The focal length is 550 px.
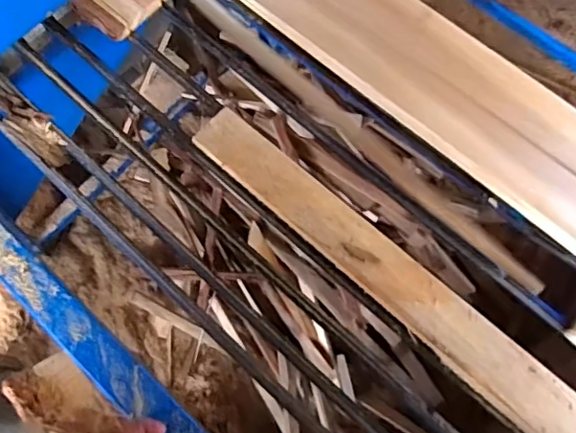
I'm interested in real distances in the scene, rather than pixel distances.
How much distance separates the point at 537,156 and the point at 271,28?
0.324 m

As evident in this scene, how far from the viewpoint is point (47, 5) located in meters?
0.511

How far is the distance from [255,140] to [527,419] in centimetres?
34.7

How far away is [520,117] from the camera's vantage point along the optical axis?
25.52 inches

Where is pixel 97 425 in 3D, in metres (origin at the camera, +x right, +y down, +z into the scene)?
(-0.151, 0.161, 0.428)

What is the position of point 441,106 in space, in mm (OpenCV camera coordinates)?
(168, -128, 657)

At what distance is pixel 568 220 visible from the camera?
23.89 inches

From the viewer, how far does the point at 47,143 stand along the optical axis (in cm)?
54.4

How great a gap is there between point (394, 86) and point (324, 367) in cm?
83.5

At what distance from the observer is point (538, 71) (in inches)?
69.41

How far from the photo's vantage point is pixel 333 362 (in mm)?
1338

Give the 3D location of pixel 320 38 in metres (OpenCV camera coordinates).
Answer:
(0.034, -0.214, 0.658)

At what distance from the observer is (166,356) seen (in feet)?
4.211

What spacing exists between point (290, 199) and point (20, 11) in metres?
0.324

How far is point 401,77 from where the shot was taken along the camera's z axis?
0.659 m

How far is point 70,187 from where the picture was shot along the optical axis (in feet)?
1.776

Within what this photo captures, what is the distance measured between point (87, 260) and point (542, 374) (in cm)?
99.9
